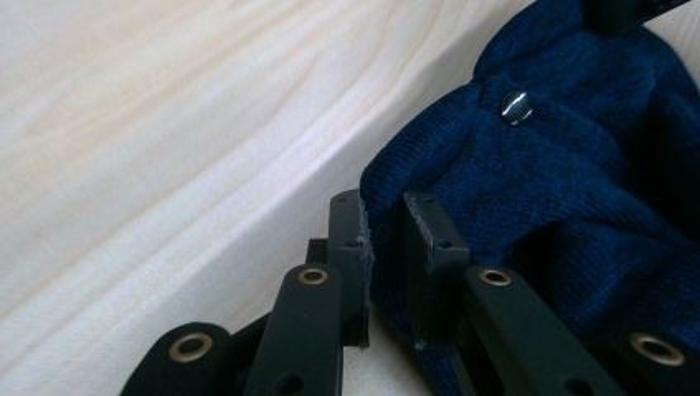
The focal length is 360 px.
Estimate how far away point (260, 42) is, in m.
0.167
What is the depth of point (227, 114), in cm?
14.9
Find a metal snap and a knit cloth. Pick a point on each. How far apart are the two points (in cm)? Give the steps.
Metal snap: pixel (515, 108), depth ≈ 11.2 cm
Knit cloth: pixel (563, 188), depth ≈ 9.9 cm
Gap in the image plane ≈ 2.7 cm
Depth gap = 11.2 − 9.9 = 1.3 cm
Straight-line distance = √(gap in the image plane² + depth gap²) = √(2.7² + 1.3²) = 3.0 cm
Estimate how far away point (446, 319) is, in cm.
7.7
